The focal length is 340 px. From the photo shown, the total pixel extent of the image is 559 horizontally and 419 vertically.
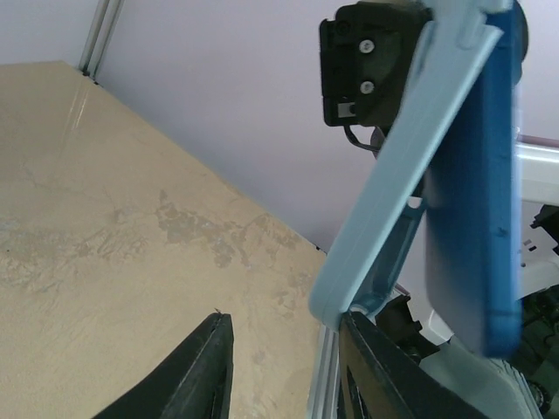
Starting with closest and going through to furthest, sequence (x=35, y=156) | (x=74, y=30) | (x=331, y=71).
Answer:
(x=331, y=71) → (x=35, y=156) → (x=74, y=30)

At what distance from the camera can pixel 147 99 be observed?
761mm

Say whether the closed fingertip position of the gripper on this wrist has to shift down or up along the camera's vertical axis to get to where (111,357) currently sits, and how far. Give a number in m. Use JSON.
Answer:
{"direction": "down", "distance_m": 0.121}

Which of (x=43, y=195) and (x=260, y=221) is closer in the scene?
(x=43, y=195)

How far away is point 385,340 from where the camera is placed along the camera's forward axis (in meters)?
0.074

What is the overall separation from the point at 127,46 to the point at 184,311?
589 mm

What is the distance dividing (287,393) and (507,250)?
0.444 metres

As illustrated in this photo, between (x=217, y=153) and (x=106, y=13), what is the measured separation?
0.354 meters

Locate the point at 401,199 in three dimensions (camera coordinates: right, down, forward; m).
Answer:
(0.031, -0.003, 0.086)

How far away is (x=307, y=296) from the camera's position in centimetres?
61.6

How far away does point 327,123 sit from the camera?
0.220 metres

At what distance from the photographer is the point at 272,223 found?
71.8 centimetres

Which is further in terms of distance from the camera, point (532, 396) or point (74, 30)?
point (532, 396)

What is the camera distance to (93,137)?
0.580 meters

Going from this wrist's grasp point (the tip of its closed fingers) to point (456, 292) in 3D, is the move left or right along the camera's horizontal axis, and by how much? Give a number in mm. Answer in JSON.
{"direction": "right", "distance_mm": 48}

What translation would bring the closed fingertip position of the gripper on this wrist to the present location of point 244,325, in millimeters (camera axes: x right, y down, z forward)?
(-53, 131, 393)

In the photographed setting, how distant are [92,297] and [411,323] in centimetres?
40.7

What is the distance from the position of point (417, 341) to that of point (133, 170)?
516mm

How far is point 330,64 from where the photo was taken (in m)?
0.204

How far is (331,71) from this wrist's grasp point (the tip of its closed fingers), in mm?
164

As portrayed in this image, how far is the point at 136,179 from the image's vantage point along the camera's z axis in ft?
1.871

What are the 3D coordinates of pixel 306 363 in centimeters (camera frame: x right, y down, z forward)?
(3.8, 22.8, 50.6)

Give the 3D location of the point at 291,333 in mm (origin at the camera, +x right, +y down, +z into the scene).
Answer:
(16, 191, 531)

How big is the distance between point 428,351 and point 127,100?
0.771m

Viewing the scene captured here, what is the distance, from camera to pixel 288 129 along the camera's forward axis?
2.374 ft

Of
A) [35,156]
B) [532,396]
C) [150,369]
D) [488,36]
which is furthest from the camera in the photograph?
[532,396]

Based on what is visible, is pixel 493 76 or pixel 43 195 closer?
pixel 493 76
